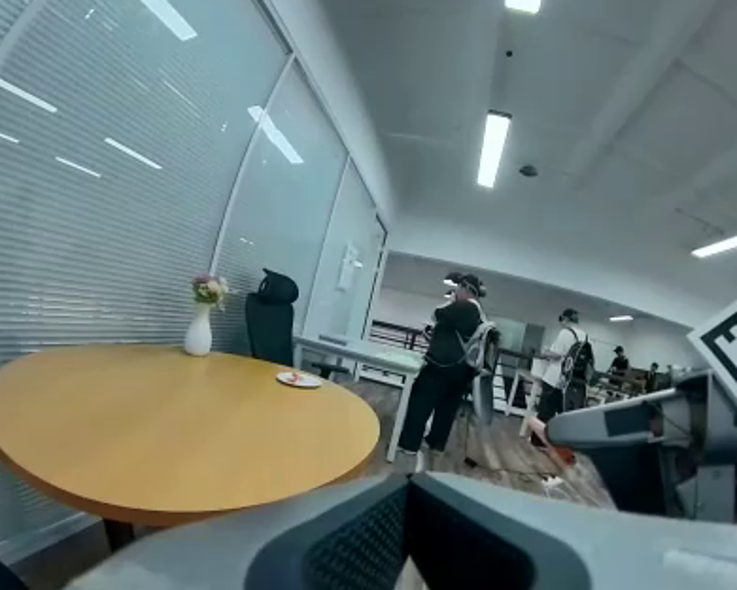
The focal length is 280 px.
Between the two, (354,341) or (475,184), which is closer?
(354,341)

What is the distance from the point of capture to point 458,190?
4234mm

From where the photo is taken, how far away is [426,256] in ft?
13.84

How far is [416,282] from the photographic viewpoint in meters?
5.07

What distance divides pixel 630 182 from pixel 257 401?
506.7cm

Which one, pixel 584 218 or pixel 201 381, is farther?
pixel 584 218

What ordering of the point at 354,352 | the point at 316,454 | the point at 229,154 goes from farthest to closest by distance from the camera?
the point at 354,352 → the point at 229,154 → the point at 316,454

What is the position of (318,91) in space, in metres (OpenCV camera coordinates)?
(-0.356, -1.377, 1.749)

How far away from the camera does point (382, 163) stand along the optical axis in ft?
10.75

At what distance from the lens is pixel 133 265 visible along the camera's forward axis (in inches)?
36.83

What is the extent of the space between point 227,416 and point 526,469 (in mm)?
2479

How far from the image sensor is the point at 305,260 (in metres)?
2.19

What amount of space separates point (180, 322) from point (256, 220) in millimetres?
691

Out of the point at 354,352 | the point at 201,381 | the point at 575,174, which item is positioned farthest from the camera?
the point at 575,174

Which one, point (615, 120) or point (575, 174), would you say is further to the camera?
point (575, 174)

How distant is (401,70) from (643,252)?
447.4 cm

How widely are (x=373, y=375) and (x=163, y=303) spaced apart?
148.17 inches

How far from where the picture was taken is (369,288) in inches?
159.39

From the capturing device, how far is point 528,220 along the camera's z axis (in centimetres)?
395.9

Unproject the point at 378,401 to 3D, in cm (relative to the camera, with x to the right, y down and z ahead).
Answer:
(11.6, 131.9, 336.1)

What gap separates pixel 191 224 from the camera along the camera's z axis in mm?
1168

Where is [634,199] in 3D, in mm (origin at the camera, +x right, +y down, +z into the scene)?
(4080, -1631, 3332)

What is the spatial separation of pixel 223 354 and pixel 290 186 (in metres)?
1.16
